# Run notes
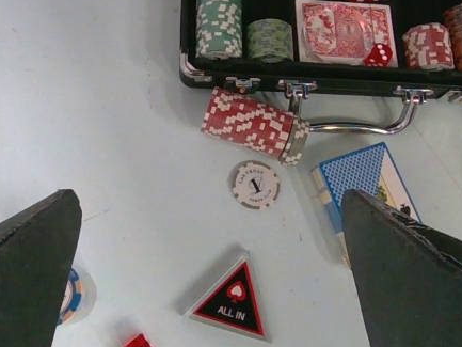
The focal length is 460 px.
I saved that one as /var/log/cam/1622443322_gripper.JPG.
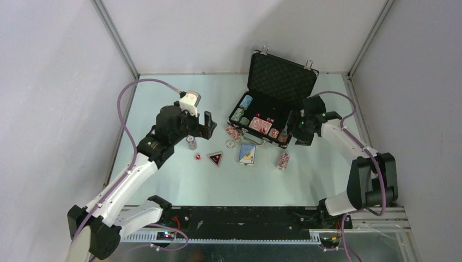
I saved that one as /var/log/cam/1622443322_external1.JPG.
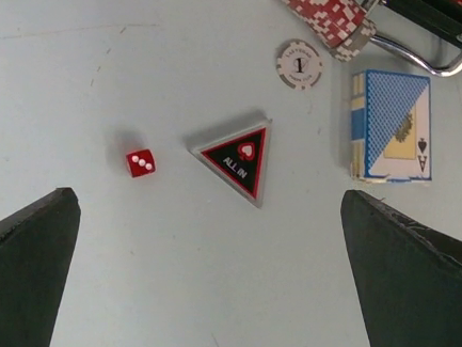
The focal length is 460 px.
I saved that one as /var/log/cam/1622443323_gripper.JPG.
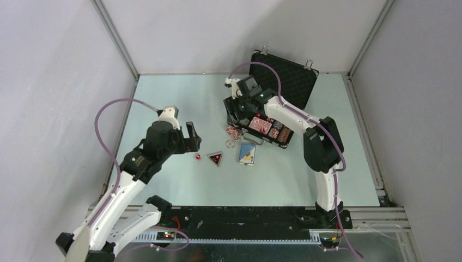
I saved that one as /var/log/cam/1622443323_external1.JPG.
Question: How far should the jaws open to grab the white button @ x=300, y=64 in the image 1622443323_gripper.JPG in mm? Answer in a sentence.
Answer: I'd estimate 41 millimetres.

